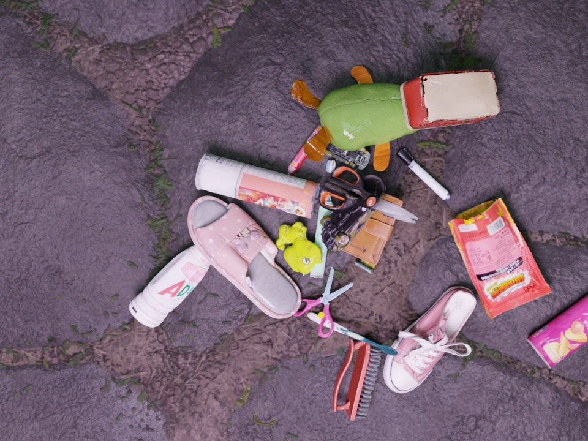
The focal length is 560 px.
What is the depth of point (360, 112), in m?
0.951
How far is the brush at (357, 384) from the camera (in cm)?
105.6
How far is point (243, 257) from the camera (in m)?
0.997
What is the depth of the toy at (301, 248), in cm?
104.6
